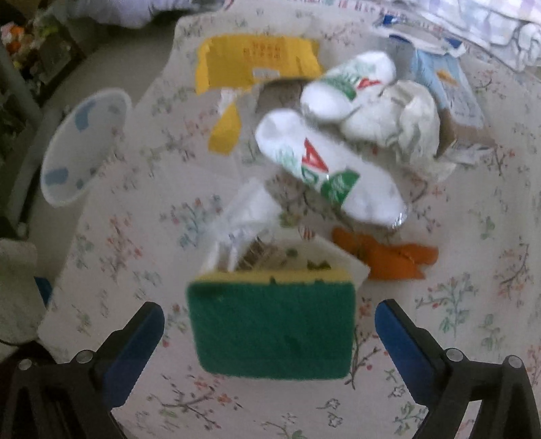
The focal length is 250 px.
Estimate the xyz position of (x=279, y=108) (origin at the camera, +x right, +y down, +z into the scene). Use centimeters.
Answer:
(0.5, -10.4, 20.4)

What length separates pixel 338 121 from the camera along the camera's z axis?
0.18m

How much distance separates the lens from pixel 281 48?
186 mm

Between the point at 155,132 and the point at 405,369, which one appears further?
the point at 155,132

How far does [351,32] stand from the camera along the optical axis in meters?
0.22

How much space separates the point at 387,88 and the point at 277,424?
0.27 m

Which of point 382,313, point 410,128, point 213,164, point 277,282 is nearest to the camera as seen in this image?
point 382,313

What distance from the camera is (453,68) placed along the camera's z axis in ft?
0.52

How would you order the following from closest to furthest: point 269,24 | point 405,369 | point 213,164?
point 405,369
point 213,164
point 269,24

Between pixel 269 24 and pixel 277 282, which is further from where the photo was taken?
pixel 269 24

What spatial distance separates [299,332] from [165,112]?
23.5 cm

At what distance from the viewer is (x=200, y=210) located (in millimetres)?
187

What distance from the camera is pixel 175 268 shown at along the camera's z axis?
6.95 inches

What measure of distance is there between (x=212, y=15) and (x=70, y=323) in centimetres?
41.3

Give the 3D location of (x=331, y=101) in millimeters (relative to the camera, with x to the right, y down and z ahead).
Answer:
(44, -94, 167)

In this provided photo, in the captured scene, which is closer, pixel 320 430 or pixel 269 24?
pixel 320 430

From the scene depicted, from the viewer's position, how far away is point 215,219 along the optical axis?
0.18 meters

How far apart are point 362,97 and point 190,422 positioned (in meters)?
0.28

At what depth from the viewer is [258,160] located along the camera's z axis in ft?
0.63

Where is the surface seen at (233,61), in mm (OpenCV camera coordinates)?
(-31, -131, 168)

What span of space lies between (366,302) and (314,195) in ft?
0.27

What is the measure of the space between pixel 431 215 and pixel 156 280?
212 mm

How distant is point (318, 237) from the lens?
0.14m
